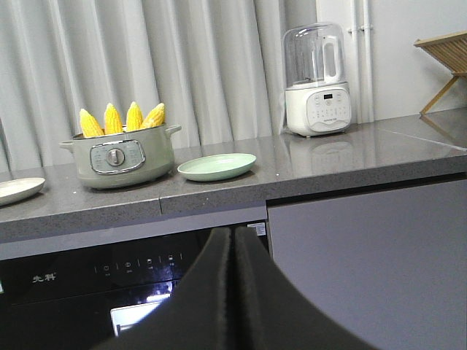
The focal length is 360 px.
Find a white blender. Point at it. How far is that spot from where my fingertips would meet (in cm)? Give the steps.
Where the fingertips would meet: pixel (230, 257), depth ≈ 12.0 cm
White blender: pixel (315, 81), depth ≈ 120.5 cm
Forward = object depth - fingertip depth = 120.5 - 12.0 = 108.5 cm
Right of the fingertips ≈ 28.4 cm
Down from the fingertips ≈ -31.8 cm
Distance = √(forward² + right² + down²) = √(108.5² + 28.4² + (-31.8)²) = 116.6 cm
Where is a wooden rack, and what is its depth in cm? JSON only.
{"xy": [445, 51], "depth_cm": 121.6}
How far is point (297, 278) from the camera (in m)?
0.84
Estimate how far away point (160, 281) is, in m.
0.82
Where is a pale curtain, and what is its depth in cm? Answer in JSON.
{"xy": [147, 59], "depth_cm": 130.0}
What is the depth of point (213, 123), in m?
1.37
